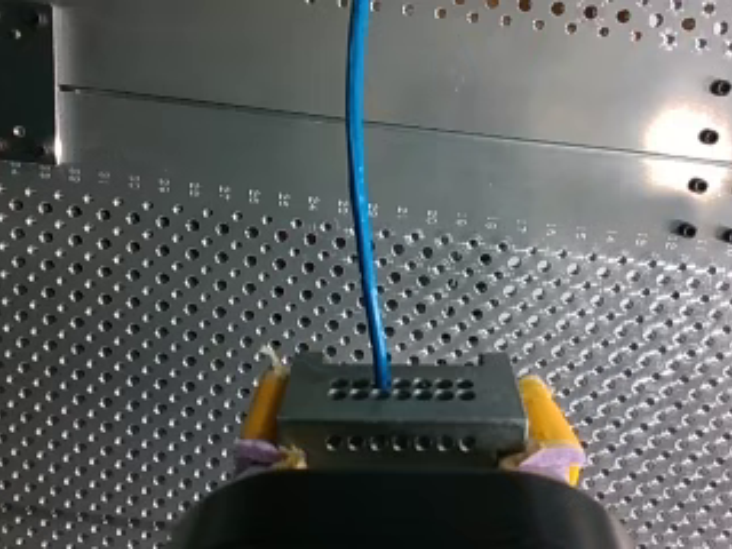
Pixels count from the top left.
what is distance of the table @ [595, 309] to the camera
A: 467 mm
B: 680 mm
A
How far into the scene is pixel [559, 385], counting from the camera?
A: 484 mm
B: 272 mm
A
What depth does the camera see pixel [62, 142] at?
A: 465 mm
B: 1008 mm
C: 685 mm
A
Where along the depth axis is pixel [723, 28], counting from the camera?
A: 273 mm
B: 414 mm
B
Depth to pixel [415, 307], please.
A: 1477 mm
B: 2597 mm
C: 840 mm
D: 478 mm
D
